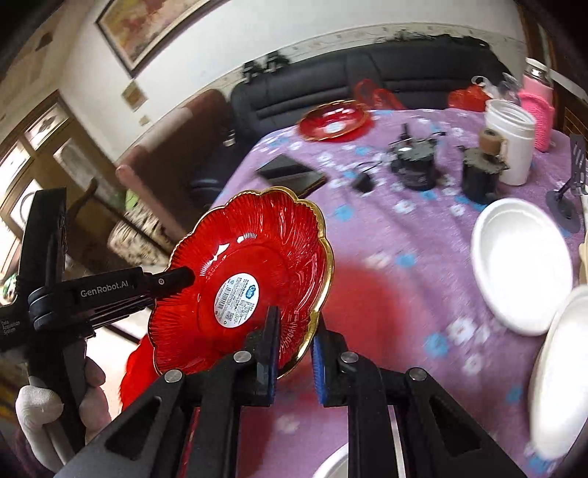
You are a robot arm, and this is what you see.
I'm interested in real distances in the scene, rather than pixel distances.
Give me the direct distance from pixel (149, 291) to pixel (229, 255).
7.7 centimetres

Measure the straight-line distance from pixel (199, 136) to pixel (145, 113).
116.2 centimetres

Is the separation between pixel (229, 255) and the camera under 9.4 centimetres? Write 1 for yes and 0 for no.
0

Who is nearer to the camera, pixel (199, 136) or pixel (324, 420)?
pixel (324, 420)

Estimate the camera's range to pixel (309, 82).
100.0 centimetres

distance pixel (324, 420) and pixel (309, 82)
139.6 centimetres

